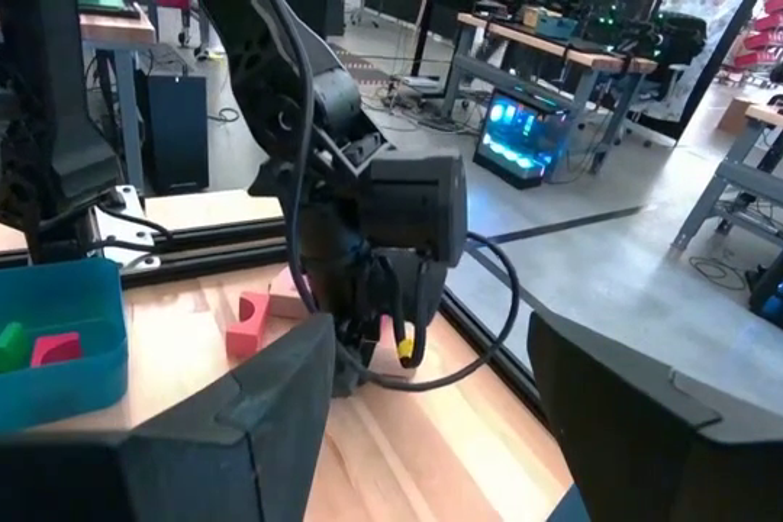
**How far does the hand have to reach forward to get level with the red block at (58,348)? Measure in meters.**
0.232 m

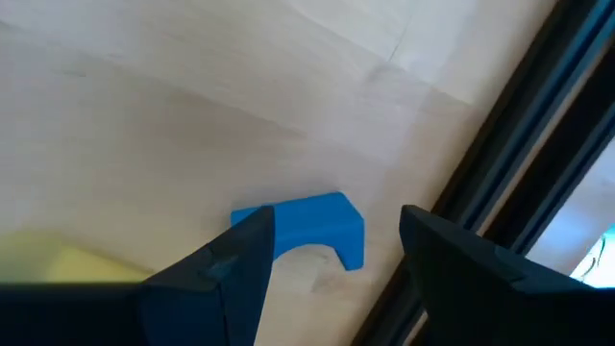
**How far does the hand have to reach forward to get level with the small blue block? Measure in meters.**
0.039 m

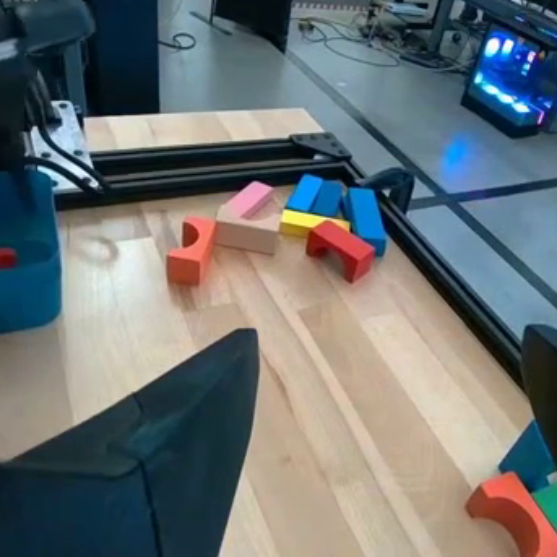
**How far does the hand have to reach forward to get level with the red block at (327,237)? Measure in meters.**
0.391 m

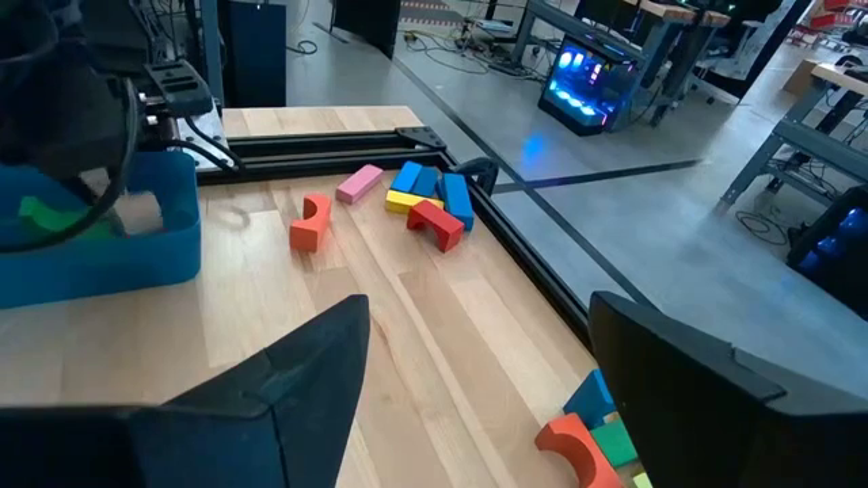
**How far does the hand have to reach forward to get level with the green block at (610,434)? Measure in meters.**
0.171 m

